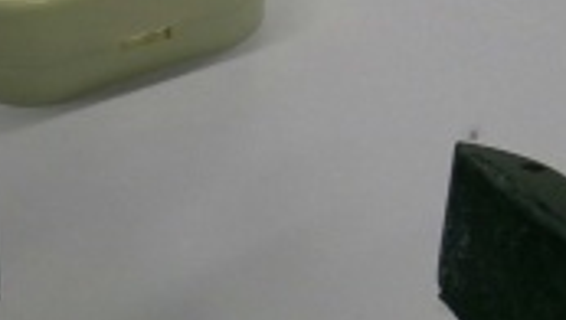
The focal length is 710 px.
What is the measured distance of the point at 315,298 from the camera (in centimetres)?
15.4

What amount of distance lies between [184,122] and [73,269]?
47 millimetres

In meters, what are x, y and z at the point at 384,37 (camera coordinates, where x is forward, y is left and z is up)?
(0.204, -0.027, 0.034)

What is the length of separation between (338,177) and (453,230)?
0.235ft

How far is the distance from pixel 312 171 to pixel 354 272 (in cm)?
2.7

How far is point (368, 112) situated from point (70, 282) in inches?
3.40

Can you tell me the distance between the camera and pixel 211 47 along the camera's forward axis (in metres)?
0.187

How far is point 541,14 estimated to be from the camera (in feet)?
0.721

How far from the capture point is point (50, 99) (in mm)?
169

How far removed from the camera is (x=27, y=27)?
0.151 meters

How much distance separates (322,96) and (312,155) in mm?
19

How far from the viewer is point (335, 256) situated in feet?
0.529

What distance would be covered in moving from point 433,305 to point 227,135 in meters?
0.060

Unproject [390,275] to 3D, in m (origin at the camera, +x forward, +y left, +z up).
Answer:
(0.161, -0.022, -0.025)

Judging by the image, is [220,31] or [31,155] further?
[220,31]

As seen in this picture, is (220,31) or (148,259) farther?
(220,31)

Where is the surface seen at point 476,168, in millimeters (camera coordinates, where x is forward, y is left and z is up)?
(98, -24, -1)

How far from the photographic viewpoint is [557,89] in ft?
0.665

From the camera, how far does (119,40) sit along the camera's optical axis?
167 mm

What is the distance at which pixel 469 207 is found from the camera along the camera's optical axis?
0.099 meters
